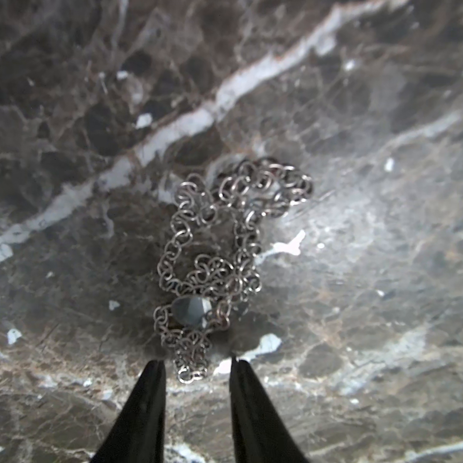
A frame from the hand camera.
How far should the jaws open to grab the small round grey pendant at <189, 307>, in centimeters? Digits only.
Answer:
1.3
